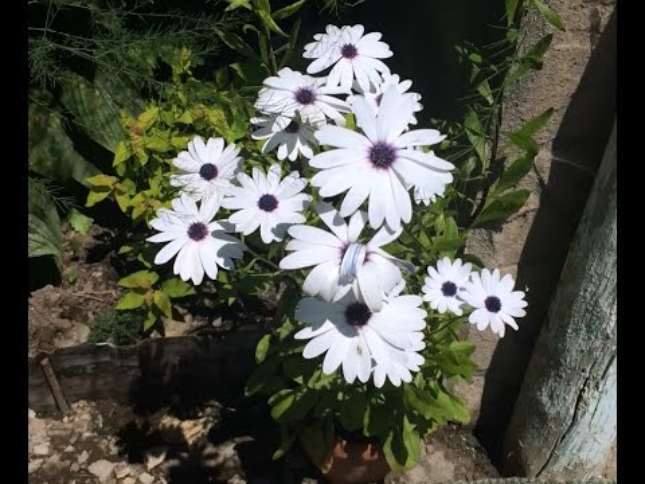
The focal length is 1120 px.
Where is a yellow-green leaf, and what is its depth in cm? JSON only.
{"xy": [139, 280], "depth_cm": 86.1}
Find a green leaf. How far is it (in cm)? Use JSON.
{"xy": [54, 148], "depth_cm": 92.7}
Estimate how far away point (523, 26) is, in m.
0.728
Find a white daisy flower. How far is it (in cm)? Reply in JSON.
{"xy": [379, 162], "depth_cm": 58.9}
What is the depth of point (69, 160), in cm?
93.7
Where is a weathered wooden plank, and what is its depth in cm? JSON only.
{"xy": [574, 355], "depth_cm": 79.5}
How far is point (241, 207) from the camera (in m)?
0.642
